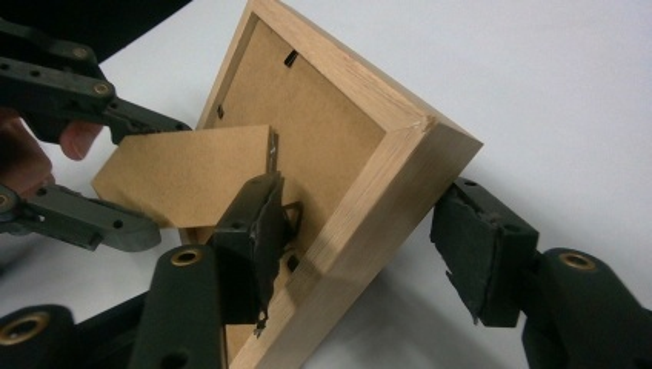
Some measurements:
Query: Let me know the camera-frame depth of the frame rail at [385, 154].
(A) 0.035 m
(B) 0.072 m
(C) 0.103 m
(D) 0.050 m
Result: B
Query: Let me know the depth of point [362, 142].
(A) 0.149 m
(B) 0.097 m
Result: B
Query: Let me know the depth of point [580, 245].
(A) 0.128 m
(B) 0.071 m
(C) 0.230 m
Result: A
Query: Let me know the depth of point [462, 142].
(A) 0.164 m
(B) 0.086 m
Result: B
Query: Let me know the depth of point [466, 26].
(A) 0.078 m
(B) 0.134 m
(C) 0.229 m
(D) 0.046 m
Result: C
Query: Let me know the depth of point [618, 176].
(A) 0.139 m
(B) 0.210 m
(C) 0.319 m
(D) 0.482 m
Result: A
